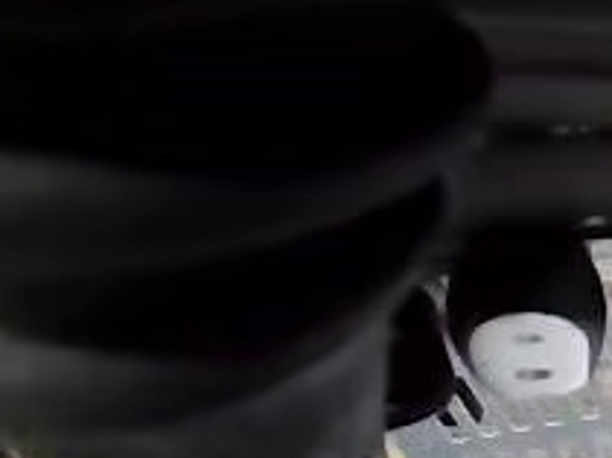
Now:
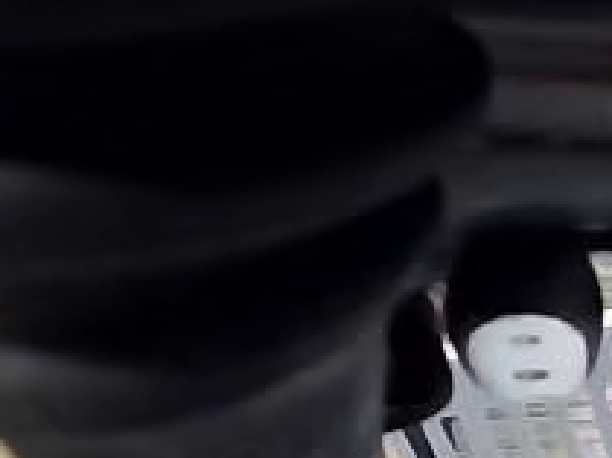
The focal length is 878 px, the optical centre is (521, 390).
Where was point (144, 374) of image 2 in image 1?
on the gripper
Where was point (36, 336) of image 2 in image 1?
on the gripper
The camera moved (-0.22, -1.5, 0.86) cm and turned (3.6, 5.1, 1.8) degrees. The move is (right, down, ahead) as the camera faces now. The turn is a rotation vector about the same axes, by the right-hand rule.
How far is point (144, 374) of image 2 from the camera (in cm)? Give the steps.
In image 1: it moves with the camera, so can't triangulate
Depth ≈ 6.3 cm
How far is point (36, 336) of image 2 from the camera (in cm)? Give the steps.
In image 1: it moves with the camera, so can't triangulate
Depth ≈ 6.0 cm
